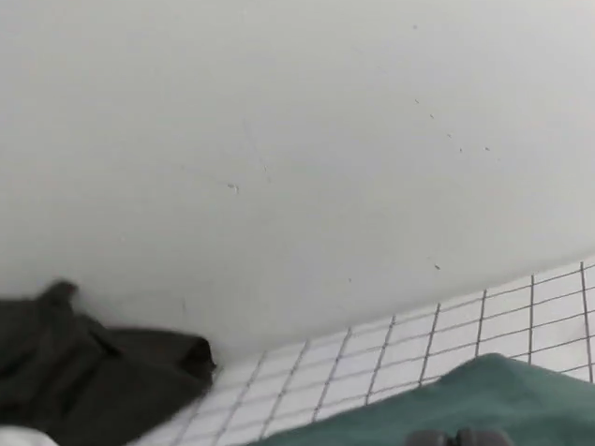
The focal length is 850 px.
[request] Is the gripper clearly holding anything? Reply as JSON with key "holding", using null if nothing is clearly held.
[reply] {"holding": null}
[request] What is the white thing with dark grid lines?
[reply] It looks like a white sheet or cover with a dark checked pattern.
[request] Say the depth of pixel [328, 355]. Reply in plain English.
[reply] Roughly 833 millimeters from the viewpoint.
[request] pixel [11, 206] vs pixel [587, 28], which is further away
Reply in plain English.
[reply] Pixel [11, 206] is deeper.
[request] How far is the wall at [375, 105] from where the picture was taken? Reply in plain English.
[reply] Depth: 768 millimeters.
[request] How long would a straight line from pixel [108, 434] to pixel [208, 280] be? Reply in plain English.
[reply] Approximately 176 millimeters.
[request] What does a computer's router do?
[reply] Passes data between networks
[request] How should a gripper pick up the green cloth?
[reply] Pinch a raised fold gently
